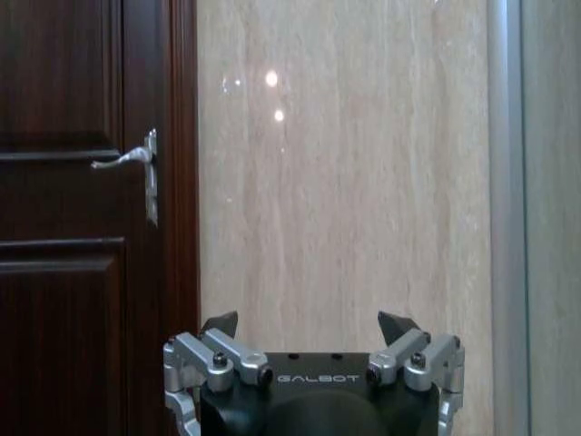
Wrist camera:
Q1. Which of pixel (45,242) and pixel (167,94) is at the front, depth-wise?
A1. pixel (167,94)

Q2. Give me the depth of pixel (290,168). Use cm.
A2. 51.8 centimetres

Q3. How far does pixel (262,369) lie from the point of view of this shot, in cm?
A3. 12.3 centimetres

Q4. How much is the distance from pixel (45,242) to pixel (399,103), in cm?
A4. 74.4 centimetres

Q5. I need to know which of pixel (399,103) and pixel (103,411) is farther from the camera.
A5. pixel (103,411)

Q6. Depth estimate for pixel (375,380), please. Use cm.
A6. 12.5 centimetres

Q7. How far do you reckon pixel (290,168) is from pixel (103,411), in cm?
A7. 55.0 centimetres

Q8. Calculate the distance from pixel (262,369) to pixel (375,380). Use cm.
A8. 4.8 centimetres

